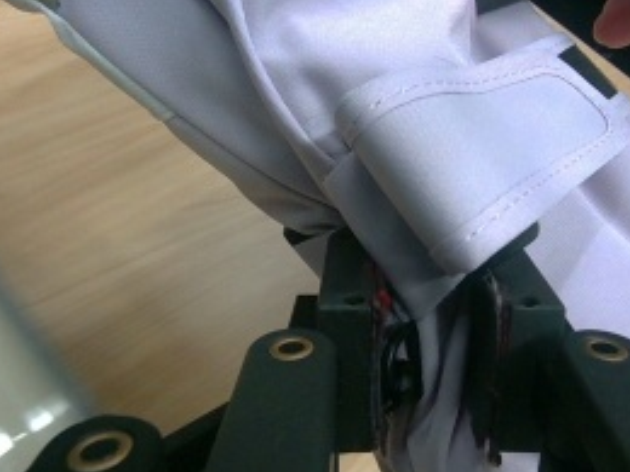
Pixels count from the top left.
Query: Now determine: pixel 115,228 or the lilac cuff at 483,141, which is farther from the camera?
Result: My answer is pixel 115,228.
Query: Now determine: pixel 122,378 or pixel 364,417, which is farther from the camera?
Result: My answer is pixel 122,378.
Query: Now determine: pixel 161,255 or pixel 558,81, which is farther from the camera?
Result: My answer is pixel 161,255.
Query: What's the camera depth reading for pixel 350,441 in inches?
Result: That's 3.2 inches.
